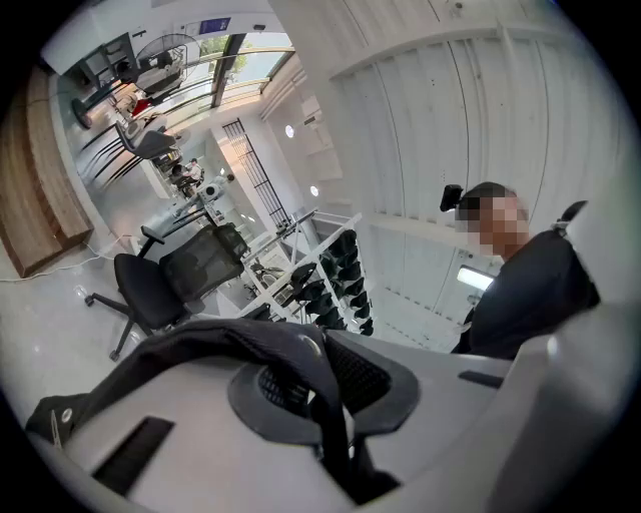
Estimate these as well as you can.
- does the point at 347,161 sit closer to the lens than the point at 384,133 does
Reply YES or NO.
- NO
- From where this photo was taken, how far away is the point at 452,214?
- roughly 4.5ft
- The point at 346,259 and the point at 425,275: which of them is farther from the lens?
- the point at 425,275
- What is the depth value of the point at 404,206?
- roughly 5.9ft
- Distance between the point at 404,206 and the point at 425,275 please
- roughly 4.0ft
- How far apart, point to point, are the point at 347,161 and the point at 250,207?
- roughly 18.9ft
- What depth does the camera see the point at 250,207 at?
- roughly 20.8ft
